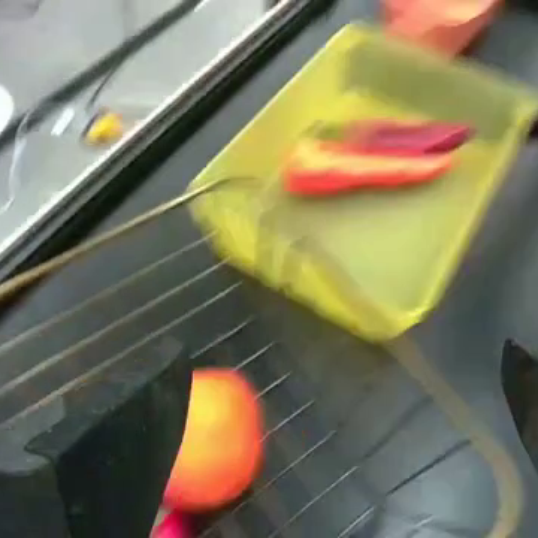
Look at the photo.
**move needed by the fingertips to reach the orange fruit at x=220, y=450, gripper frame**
0.056 m left / 0.122 m down / 0.114 m forward

